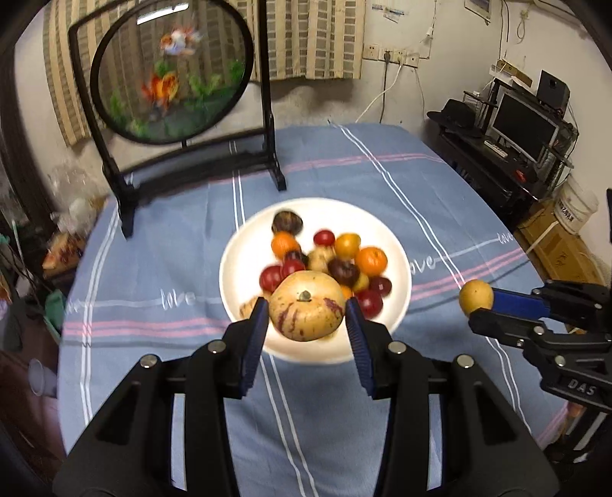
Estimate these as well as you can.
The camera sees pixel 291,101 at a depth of 97 centimeters.
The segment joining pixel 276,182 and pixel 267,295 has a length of 25 centimeters.
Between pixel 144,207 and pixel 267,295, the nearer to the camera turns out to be pixel 267,295.
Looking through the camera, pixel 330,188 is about 45 centimeters away.
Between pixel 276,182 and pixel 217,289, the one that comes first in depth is pixel 217,289.
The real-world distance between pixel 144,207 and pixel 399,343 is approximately 54 centimeters.
